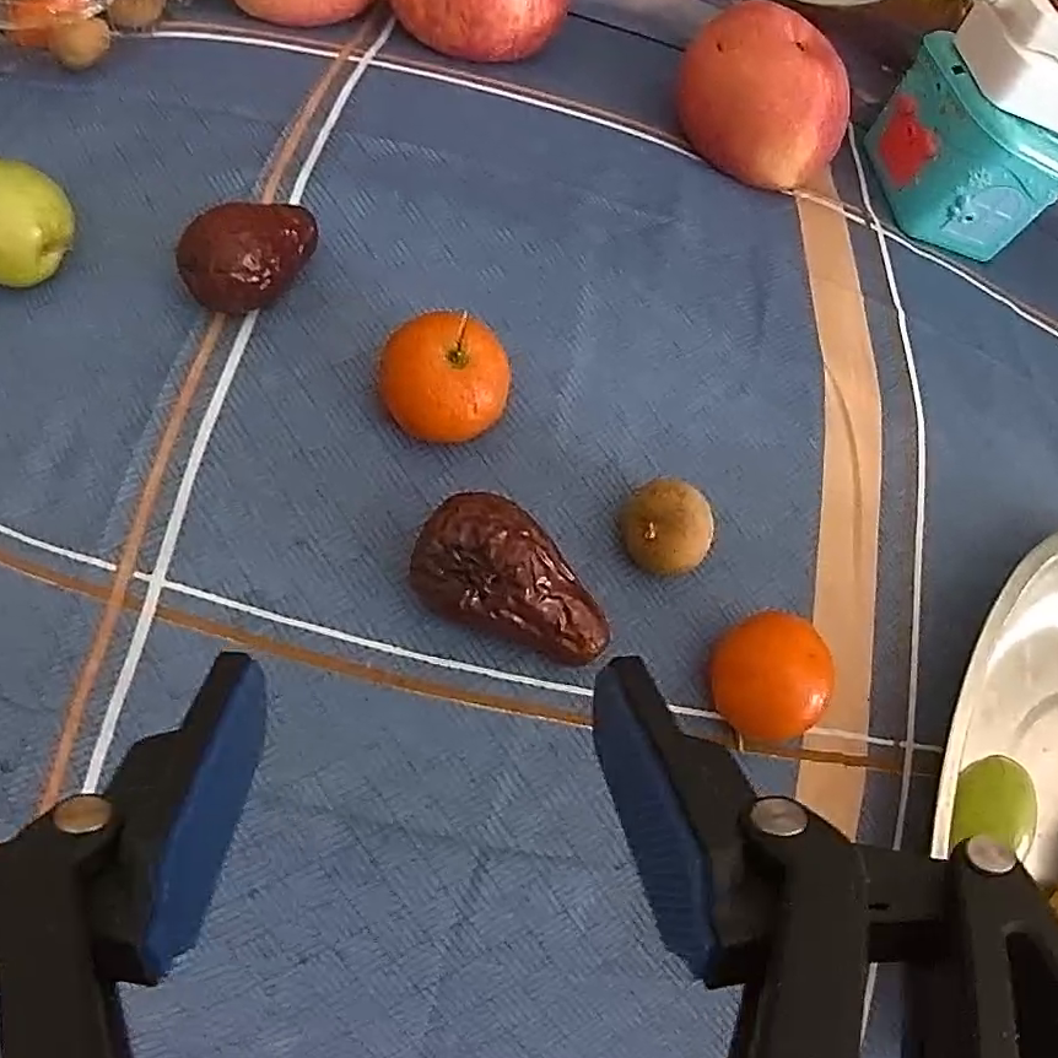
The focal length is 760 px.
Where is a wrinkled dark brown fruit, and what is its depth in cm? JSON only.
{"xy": [486, 567], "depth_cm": 17.8}
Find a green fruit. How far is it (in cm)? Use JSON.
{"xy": [10, 217], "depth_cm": 20.0}
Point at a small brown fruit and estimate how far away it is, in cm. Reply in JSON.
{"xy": [664, 523], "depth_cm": 19.6}
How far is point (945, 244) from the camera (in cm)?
29.0
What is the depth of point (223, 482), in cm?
20.5
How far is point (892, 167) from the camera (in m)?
0.29
